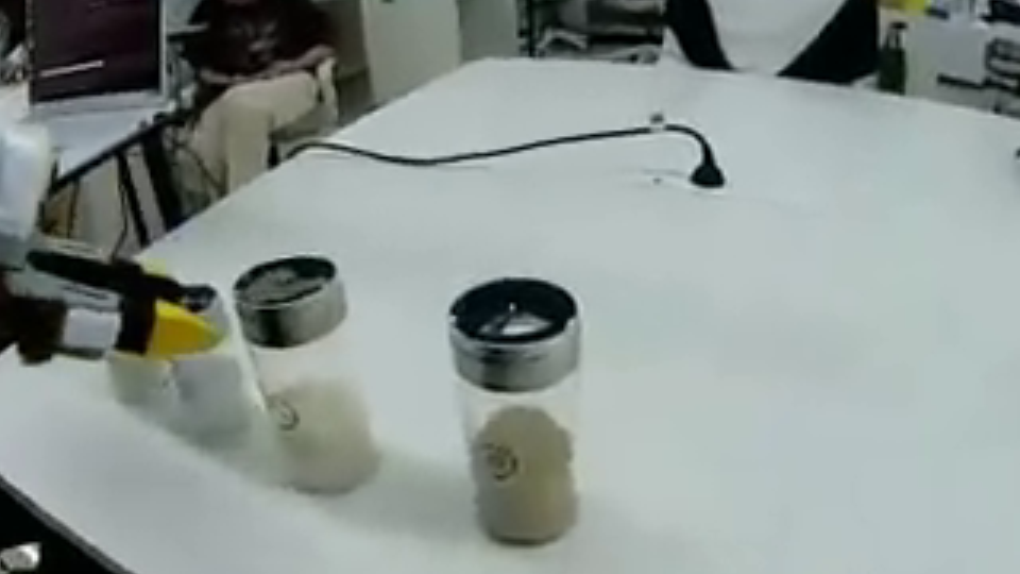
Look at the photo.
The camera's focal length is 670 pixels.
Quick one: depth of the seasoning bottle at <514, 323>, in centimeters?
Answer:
26.6
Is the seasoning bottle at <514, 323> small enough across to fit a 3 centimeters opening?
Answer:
Nope
